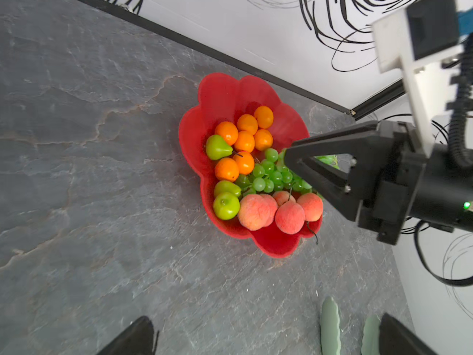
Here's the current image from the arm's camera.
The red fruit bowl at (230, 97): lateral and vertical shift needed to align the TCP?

5.0 cm to the left and 3.9 cm up.

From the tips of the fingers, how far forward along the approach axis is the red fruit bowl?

Close to 30.9 cm.

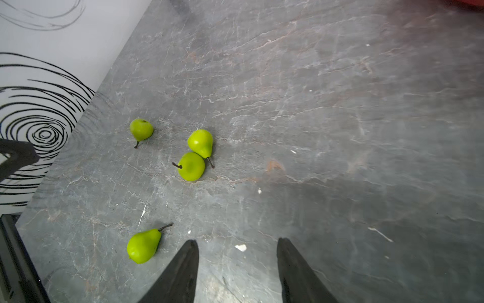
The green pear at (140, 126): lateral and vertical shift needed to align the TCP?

14.4 cm to the left and 0.1 cm up.

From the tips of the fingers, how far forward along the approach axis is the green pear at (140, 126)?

Close to 18.6 cm.

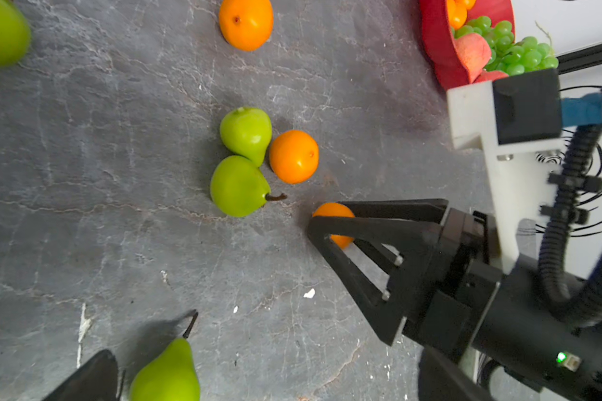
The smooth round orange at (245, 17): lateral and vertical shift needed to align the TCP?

1.1 cm to the left and 8.2 cm up.

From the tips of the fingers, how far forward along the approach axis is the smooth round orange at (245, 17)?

Close to 14.3 cm.

